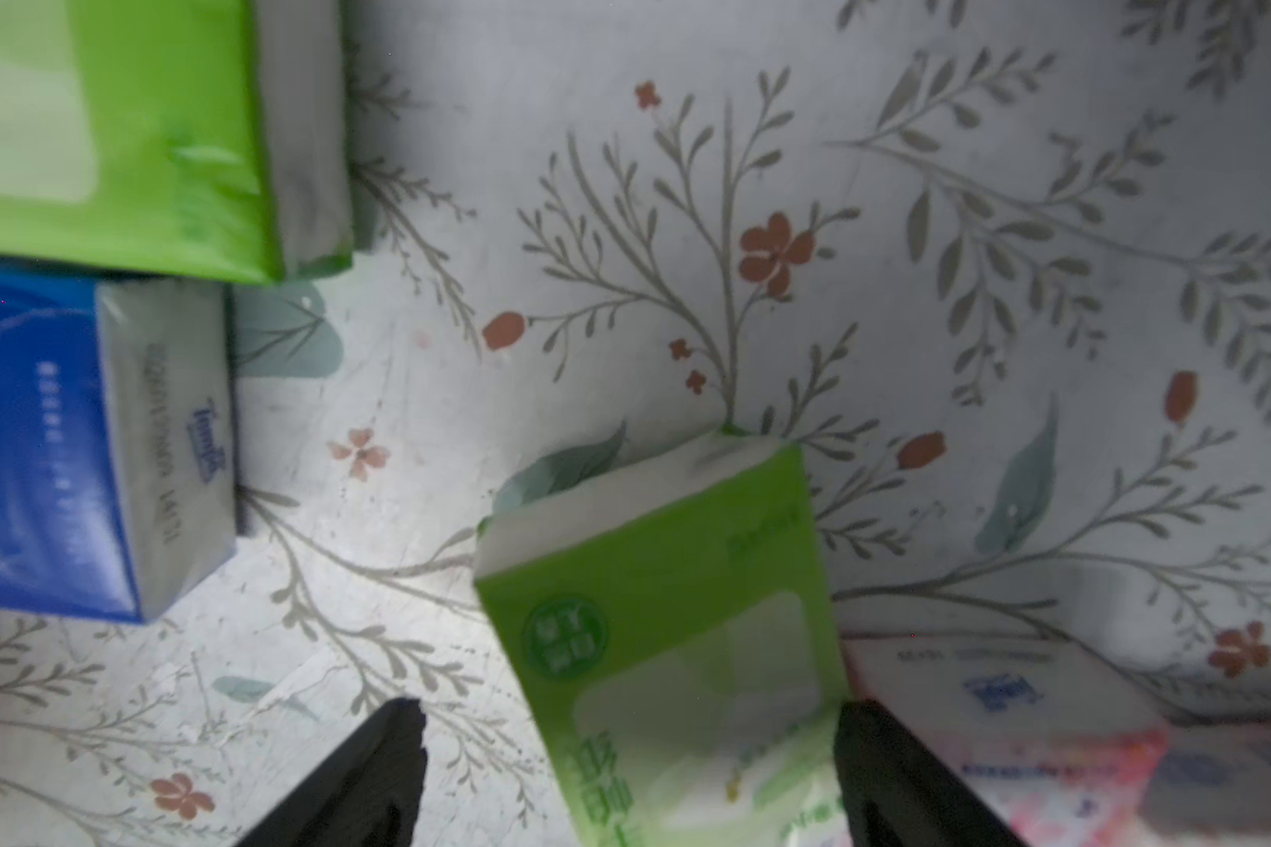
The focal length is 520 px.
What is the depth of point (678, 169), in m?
0.092
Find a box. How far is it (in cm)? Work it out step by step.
Location: (71, 377)
Opposite edges: (73, 276), (73, 615)
Span in pixels = 615 − 276 = 339 px
Real span ≈ 5.2 cm
Depth = focal length × real span / span in pixels = 520 × 5.2 / 339 = 8.0 cm
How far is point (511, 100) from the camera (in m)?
0.088
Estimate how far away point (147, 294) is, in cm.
7.9
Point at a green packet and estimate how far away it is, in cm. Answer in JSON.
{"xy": [653, 582], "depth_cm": 7.8}
